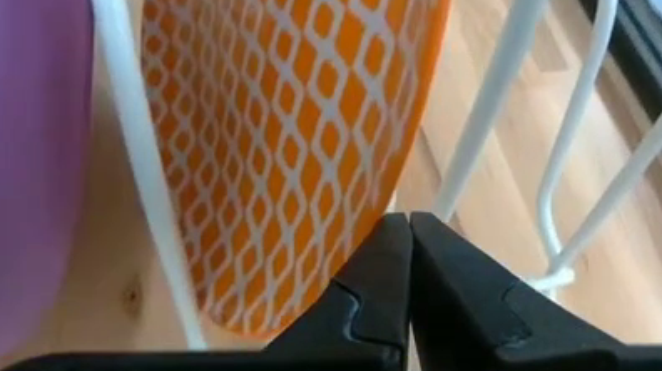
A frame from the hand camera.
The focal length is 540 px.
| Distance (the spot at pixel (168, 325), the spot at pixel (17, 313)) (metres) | 0.10 |
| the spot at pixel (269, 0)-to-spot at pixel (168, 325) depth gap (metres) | 0.08 |
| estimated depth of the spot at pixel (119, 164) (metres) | 0.25 |
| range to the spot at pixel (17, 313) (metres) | 0.12 |
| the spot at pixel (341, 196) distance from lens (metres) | 0.13 |
